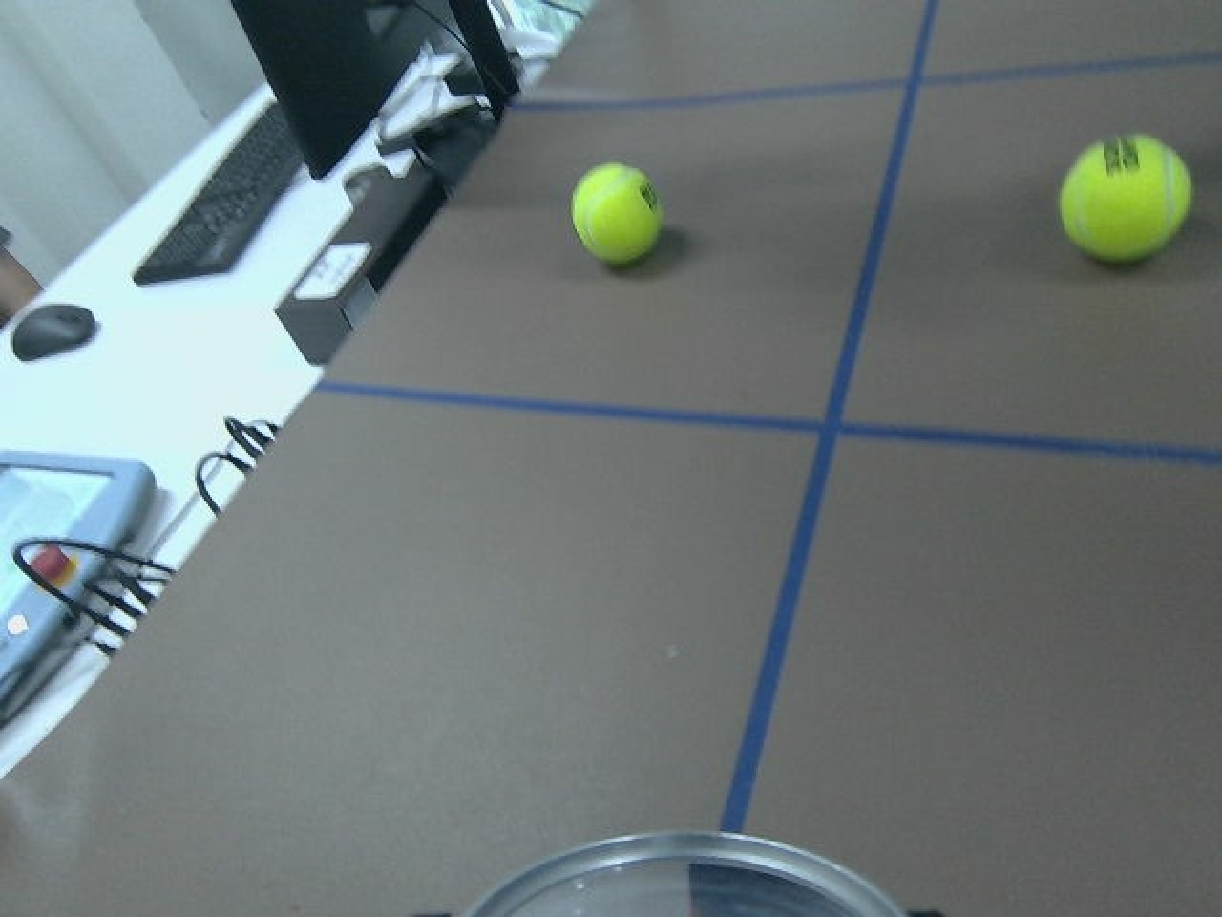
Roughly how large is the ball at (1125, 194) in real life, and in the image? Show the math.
Real size ≈ 7.2 cm
Edges: (1125, 136), (1125, 260)
Apparent size = 260 − 136 = 124 px
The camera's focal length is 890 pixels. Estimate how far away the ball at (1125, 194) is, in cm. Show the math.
Depth = focal length × real size ÷ apparent size = 890 × 7.2 ÷ 124 = 51.7 cm
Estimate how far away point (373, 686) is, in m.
0.480
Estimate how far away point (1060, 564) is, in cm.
42.6
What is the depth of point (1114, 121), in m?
0.657
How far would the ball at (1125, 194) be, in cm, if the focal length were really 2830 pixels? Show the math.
Depth = focal length × real size ÷ apparent size = 2830 × 7.2 ÷ 124 = 164.3 cm
